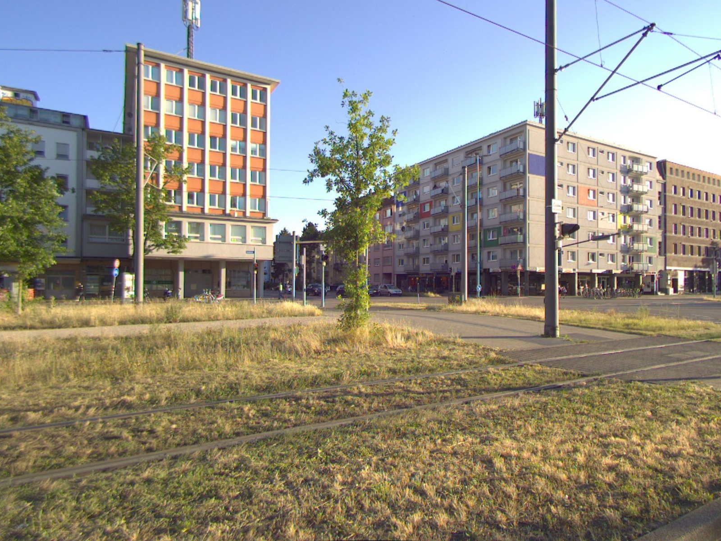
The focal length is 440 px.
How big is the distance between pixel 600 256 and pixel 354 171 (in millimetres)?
61484

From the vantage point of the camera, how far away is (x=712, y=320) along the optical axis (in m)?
14.9

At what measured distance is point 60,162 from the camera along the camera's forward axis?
4507cm

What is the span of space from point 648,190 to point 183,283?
2684 inches

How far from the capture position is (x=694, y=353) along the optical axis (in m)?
9.02

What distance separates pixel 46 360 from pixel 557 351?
10.0 m

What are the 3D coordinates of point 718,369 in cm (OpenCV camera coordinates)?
(592, 158, 715)

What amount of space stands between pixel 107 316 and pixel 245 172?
112 ft

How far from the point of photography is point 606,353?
889cm

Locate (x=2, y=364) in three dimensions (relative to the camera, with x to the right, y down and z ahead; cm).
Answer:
(-629, 158, 798)

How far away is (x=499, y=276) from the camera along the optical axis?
58.0 meters

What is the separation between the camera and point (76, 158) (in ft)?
150

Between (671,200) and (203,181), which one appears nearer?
(203,181)

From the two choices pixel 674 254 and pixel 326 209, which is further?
pixel 674 254

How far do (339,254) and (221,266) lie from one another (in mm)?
40071

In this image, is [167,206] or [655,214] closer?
[167,206]

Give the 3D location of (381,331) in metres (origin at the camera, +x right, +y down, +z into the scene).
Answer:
(0.47, 1.32, 10.01)

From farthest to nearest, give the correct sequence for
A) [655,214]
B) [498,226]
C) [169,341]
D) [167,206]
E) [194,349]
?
[655,214]
[498,226]
[167,206]
[169,341]
[194,349]

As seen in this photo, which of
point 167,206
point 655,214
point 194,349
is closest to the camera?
point 194,349

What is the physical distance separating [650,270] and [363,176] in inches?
2898

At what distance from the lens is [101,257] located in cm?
4660

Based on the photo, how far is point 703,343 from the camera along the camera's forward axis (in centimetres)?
1032

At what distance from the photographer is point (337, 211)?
10.3 meters
